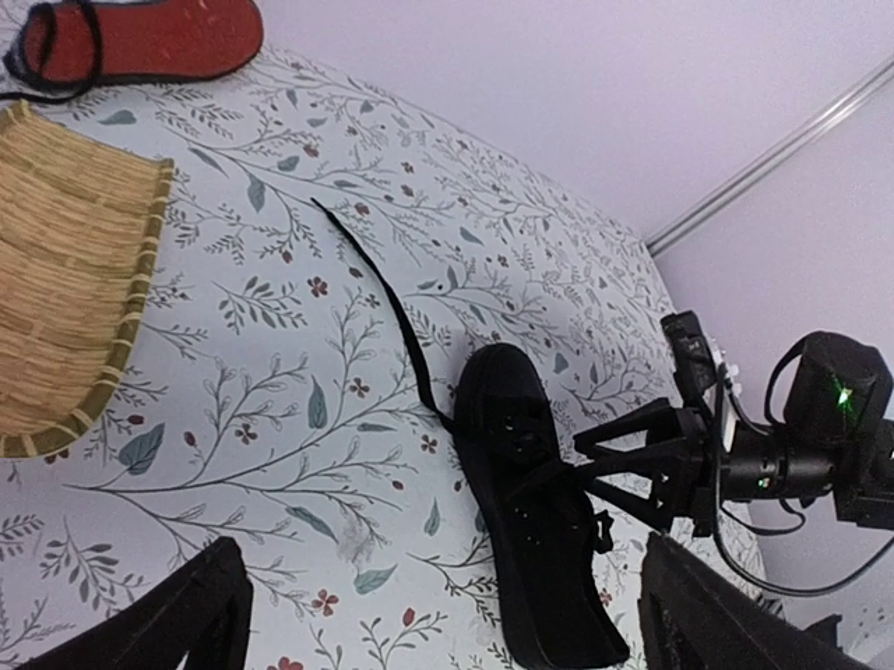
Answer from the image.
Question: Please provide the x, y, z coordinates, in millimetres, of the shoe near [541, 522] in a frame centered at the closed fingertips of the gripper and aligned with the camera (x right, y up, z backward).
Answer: (64, -75, -195)

